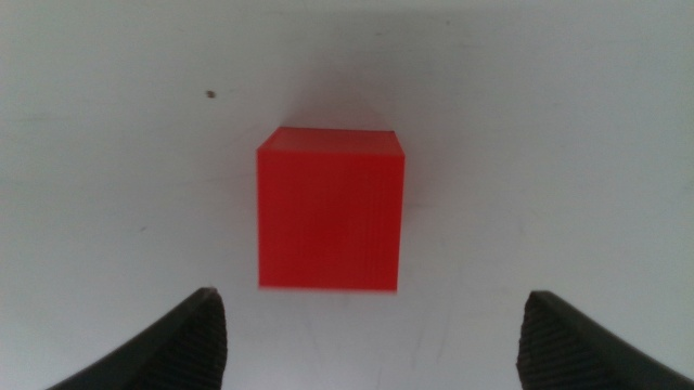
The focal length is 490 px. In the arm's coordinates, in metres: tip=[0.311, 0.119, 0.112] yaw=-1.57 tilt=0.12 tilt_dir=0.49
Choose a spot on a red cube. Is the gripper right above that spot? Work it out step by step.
Red cube: pixel (331, 171)
Where the gripper would land: (375, 253)
Gap right in the image ≈ -0.015 m
Gap up in the image ≈ 0.029 m
Image right, in the arm's axes = (cos(yaw), sin(yaw)) = (cos(-1.57), sin(-1.57)) = (0.001, -1.000)
Image up, in the arm's axes = (-sin(yaw), cos(yaw)) = (1.000, 0.001)
Move = gap right × image right + gap up × image up = -0.015 × (0.001, -1.000) + 0.029 × (1.000, 0.001) = (0.029, 0.015) m
Goal = tip + move = (0.311, 0.119) + (0.029, 0.015) = (0.340, 0.134) m
Distance to move = √(0.029² + 0.015²) = 0.033 m
Lined up (within 0.02 m)? 0.033 ≥ 0.02, so no
